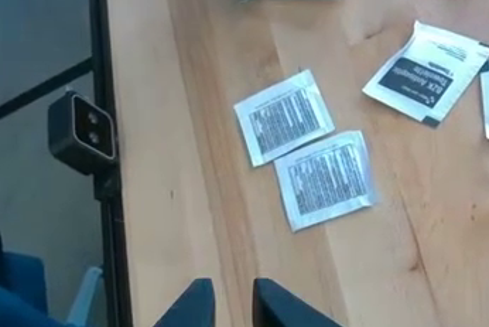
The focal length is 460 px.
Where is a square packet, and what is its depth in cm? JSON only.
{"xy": [421, 81], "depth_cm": 27.0}
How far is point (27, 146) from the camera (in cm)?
171.4
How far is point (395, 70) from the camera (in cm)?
27.9
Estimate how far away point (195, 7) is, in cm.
37.8
